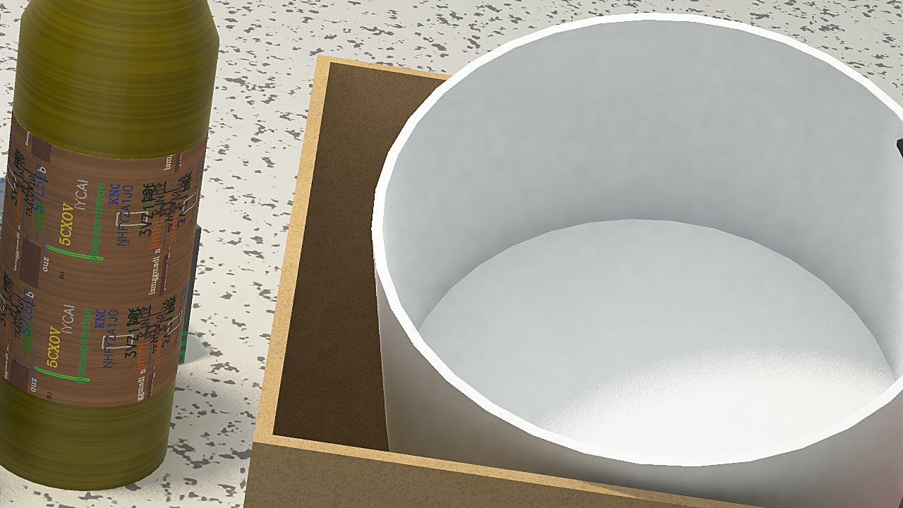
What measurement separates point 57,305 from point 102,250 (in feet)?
0.102

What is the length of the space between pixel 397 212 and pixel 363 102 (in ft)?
0.495

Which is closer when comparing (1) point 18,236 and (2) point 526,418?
(2) point 526,418

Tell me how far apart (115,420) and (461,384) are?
1.162ft

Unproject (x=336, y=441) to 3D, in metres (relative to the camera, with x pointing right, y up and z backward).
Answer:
(-0.043, -0.071, -0.976)

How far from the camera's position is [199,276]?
3.966 feet

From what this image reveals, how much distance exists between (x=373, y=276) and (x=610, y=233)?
0.401 feet

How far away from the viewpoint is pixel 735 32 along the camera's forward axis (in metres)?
0.788

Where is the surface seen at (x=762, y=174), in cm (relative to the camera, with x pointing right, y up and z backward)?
(10.0, 2.6, -82.7)

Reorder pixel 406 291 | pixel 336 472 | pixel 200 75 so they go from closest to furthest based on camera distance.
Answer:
pixel 336 472
pixel 406 291
pixel 200 75

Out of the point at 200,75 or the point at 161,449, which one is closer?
the point at 200,75

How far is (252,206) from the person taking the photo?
1.281 m

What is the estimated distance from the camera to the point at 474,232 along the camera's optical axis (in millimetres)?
830

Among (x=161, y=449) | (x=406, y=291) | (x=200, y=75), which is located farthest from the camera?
(x=161, y=449)

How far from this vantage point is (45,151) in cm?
97.2

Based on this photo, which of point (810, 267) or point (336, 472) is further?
point (810, 267)

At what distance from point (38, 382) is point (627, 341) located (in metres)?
0.292

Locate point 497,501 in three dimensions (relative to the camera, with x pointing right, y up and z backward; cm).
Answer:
(1.2, -6.6, -68.4)

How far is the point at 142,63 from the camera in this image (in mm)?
952

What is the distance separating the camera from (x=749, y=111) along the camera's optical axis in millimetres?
809

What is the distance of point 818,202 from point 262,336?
1.340 ft

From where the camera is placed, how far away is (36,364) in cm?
101.2

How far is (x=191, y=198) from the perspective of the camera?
1001 millimetres
